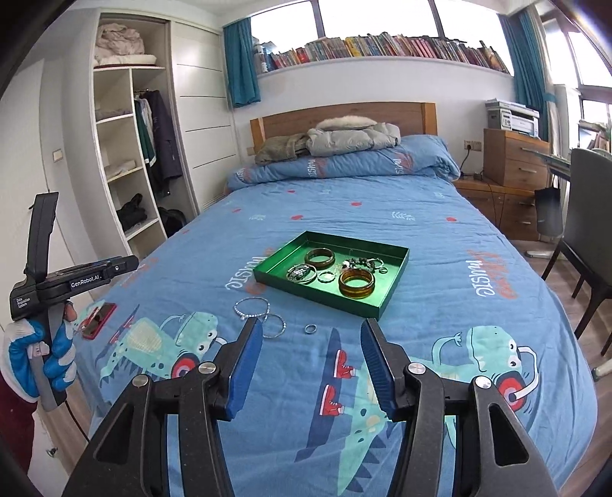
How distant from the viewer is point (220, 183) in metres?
1.835

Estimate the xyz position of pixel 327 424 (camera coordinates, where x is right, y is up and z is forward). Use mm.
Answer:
(21, -213, 254)

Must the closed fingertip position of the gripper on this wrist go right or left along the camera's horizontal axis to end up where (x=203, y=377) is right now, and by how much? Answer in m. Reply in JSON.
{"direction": "left", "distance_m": 0.039}

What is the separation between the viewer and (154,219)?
4.266ft

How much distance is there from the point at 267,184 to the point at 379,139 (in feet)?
2.604

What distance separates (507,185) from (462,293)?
1525 mm

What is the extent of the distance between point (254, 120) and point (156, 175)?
1000 millimetres

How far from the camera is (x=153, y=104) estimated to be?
1101 millimetres

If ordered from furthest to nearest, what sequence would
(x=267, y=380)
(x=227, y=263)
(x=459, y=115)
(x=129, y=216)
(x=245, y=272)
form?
(x=459, y=115) → (x=129, y=216) → (x=227, y=263) → (x=245, y=272) → (x=267, y=380)

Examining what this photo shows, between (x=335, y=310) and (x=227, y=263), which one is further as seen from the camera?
(x=227, y=263)

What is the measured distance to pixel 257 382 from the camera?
0.324 meters

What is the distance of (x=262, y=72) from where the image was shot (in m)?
1.555

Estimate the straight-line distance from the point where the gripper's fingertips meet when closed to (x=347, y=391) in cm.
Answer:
22.5

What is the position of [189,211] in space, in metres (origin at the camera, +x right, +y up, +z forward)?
(-0.968, 0.386, 1.656)

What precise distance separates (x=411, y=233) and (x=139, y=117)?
175.5cm

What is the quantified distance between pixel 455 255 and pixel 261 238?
581mm

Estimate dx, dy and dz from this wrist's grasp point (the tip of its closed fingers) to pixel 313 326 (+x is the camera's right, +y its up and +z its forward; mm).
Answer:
(2, -78, 273)

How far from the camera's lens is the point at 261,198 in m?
1.209

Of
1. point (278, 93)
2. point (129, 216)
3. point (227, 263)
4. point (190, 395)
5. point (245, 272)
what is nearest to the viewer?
point (190, 395)

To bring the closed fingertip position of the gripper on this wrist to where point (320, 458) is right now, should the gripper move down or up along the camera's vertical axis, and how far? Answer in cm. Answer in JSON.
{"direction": "down", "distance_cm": 20.7}

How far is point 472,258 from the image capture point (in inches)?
19.72

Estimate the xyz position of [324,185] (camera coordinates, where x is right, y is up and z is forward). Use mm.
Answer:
(70, 426, 1282)

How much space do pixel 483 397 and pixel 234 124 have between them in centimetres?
241.2

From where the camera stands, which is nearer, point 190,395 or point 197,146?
point 190,395

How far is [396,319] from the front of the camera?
386 millimetres

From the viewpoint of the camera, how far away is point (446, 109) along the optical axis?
1.382m

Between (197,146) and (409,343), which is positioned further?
(197,146)
